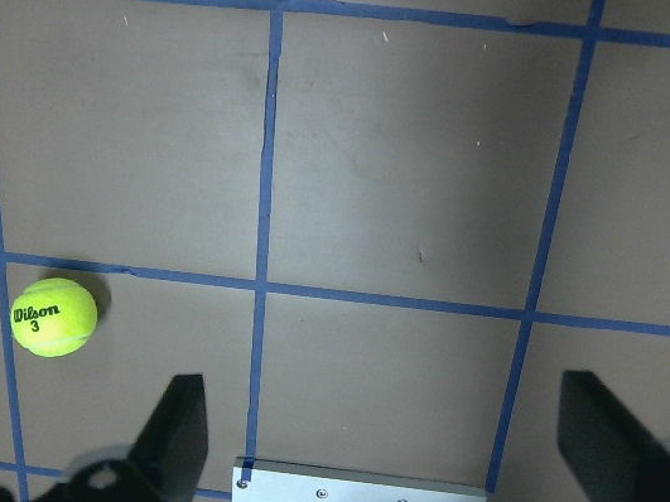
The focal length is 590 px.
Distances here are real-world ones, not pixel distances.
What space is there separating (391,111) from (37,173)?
301 millimetres

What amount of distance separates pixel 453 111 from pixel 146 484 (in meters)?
0.41

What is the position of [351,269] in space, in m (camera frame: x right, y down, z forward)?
(0.014, 0.016, 0.510)

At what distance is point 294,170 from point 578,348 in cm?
29.4

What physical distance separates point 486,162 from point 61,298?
0.36m

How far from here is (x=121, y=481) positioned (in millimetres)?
99

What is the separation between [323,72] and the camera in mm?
455

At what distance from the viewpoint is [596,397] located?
0.13m

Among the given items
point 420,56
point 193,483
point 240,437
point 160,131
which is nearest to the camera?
point 193,483

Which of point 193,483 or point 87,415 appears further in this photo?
point 87,415

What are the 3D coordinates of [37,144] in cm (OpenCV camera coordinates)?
(-24.7, -8.9, 49.0)

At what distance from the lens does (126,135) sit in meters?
0.48

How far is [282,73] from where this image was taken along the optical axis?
457mm

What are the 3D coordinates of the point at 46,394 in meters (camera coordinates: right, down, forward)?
(-0.279, 0.138, 0.575)

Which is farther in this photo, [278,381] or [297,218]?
[278,381]

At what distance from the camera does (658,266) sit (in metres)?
0.49

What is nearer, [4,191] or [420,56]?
[420,56]

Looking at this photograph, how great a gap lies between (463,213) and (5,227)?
39.6cm

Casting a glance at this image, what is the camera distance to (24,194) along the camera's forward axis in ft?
1.66

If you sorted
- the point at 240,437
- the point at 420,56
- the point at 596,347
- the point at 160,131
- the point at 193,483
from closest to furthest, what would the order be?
the point at 193,483, the point at 420,56, the point at 160,131, the point at 596,347, the point at 240,437

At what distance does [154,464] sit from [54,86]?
17.49 inches

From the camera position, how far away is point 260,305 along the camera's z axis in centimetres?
52.8

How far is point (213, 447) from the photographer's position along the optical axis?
583 millimetres
